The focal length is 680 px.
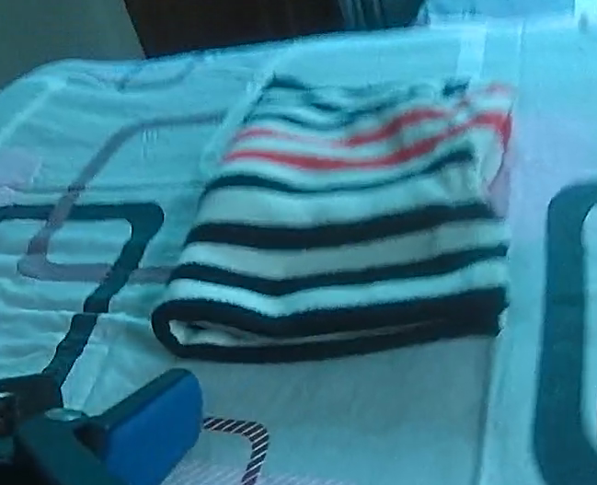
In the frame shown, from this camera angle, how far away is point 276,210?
0.461 m

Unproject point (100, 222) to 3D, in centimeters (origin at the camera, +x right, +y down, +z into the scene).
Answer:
(-17.7, -1.7, 59.3)

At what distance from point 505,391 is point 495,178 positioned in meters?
0.198

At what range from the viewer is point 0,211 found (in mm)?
656

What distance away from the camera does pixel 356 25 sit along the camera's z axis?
204.2 cm

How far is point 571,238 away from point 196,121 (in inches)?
16.61

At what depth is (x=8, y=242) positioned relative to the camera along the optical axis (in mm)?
610

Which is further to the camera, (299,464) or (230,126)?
(230,126)

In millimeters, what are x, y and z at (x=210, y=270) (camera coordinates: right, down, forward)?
(-55, 17, 426)

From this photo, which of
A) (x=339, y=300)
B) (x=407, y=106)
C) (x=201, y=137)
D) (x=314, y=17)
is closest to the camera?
(x=339, y=300)

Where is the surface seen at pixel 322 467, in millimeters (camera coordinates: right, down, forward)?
(10, 113, 334)

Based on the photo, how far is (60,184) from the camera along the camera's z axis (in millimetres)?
668

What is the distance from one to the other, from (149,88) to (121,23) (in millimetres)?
1867

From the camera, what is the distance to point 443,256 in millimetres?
400

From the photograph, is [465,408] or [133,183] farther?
[133,183]

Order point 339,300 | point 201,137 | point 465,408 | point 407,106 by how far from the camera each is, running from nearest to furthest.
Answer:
point 465,408 → point 339,300 → point 407,106 → point 201,137

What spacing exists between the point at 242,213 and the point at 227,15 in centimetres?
202.1

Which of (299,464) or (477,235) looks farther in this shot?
(477,235)

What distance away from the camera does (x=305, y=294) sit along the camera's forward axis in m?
0.408

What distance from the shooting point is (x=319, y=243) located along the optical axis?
44.0 cm

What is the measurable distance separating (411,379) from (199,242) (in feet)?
0.552

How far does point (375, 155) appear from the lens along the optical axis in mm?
513

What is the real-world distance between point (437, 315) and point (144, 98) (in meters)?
0.528
